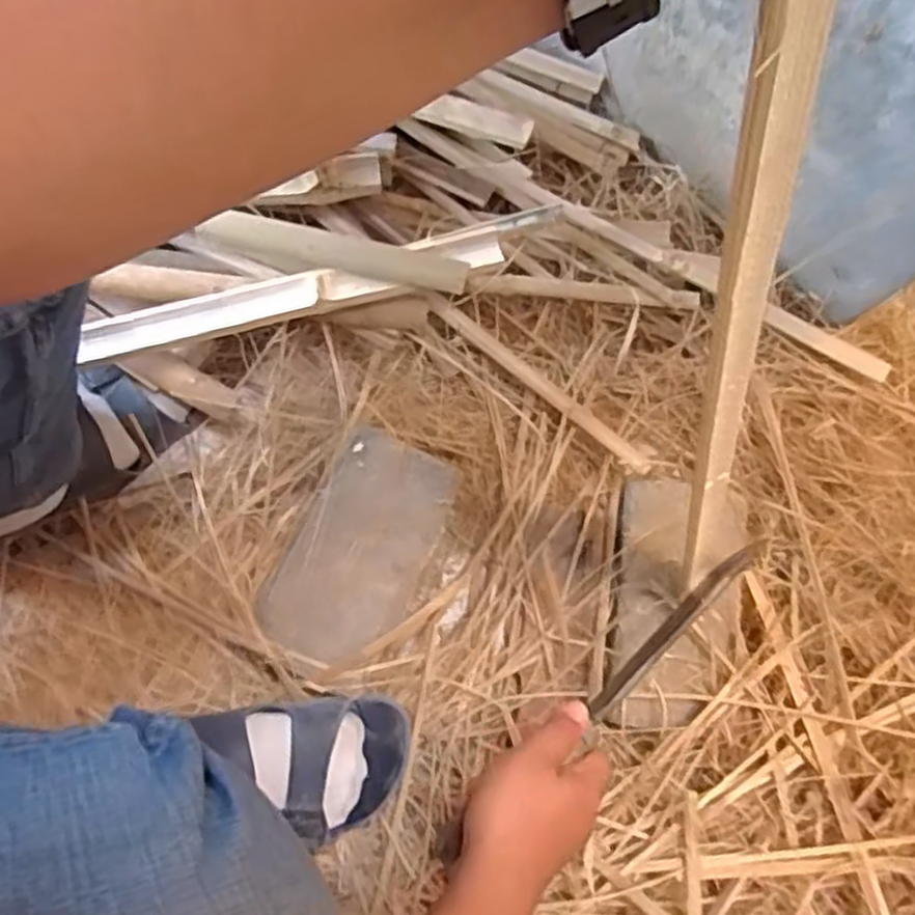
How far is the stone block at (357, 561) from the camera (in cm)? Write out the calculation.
Edge pixels: (419, 450), (299, 655)
Actual size ≈ 20.1 cm
Size in pixels = √((419 − 299)² + (655 − 450)²) = 238 px
Focal length ≈ 790 px
Depth = focal length × actual size ÷ size in pixels = 790 × 20.1 ÷ 238 = 66.7 cm
